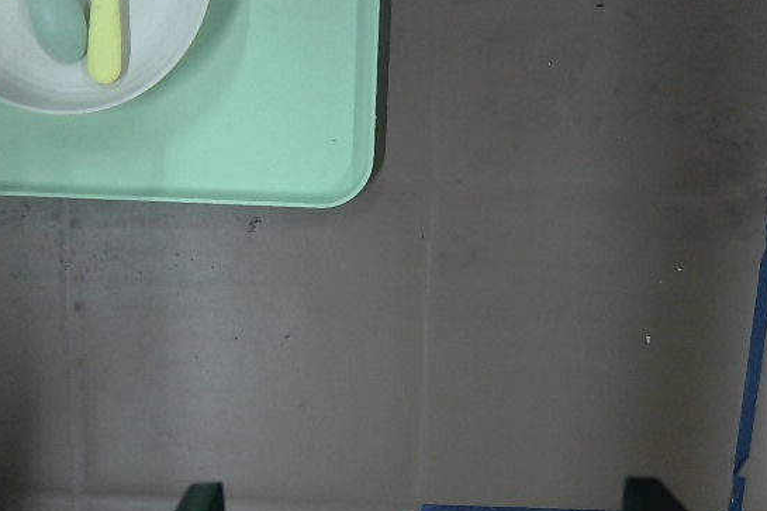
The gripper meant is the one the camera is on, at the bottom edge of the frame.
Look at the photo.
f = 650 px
**lateral/vertical alignment correction for the spoon at (54,0)
Answer in a sentence.**
The end effector points straight at the spoon at (54,0) after shifting 0.22m left and 0.20m up.

**How much further along its pointing direction must the tool tip go to reach the level of the spoon at (54,0)? Answer in a sentence.**
Counting only the direction the gripper points, the spoon at (54,0) is ahead of the jaw tips by 0.27m.

